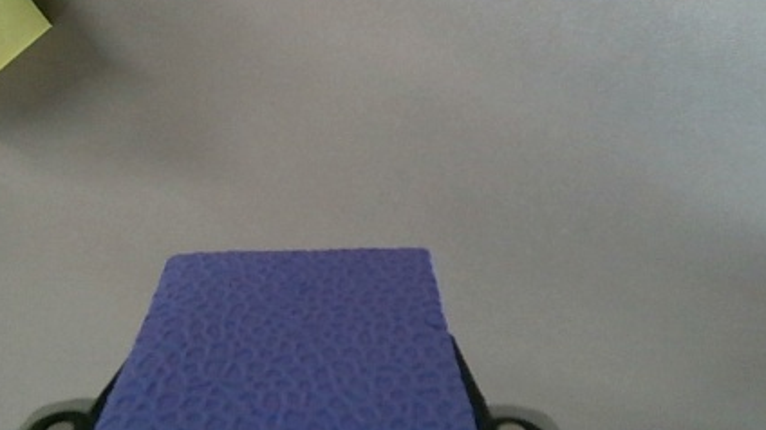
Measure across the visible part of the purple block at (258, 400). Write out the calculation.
True size ≈ 5.8 cm
Opposite edges: (109, 400), (468, 400)
Size in pixels = 468 − 109 = 359 px
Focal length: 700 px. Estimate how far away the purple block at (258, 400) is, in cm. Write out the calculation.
Depth = focal length × true size / size in pixels = 700 × 5.8 / 359 = 11.3 cm
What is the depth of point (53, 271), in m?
0.311
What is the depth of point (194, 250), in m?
0.312
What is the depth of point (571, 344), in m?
0.350
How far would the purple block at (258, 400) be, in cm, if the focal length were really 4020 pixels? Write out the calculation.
Depth = focal length × true size / size in pixels = 4020 × 5.8 / 359 = 64.9 cm
